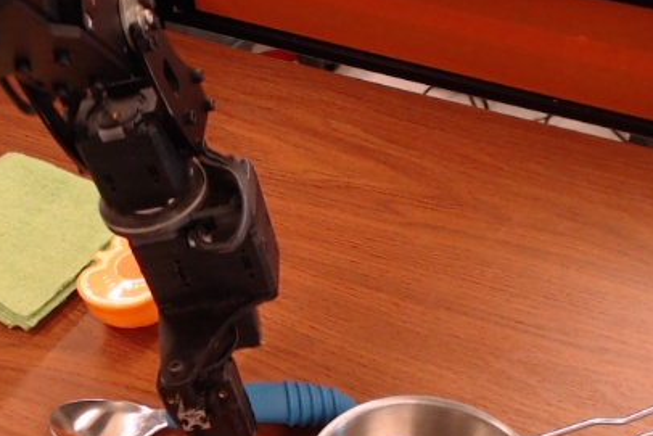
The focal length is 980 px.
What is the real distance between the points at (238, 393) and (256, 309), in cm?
7.0
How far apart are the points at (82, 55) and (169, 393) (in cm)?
13.8
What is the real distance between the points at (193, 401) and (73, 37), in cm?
14.4
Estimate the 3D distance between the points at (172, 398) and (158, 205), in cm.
7.4
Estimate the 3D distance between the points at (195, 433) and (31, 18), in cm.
18.8
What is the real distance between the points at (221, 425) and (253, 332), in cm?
5.8
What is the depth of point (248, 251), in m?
0.343
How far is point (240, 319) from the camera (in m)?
0.425
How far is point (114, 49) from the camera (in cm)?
27.2
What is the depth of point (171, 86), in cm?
30.6
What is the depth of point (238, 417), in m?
0.370
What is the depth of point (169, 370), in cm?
34.3
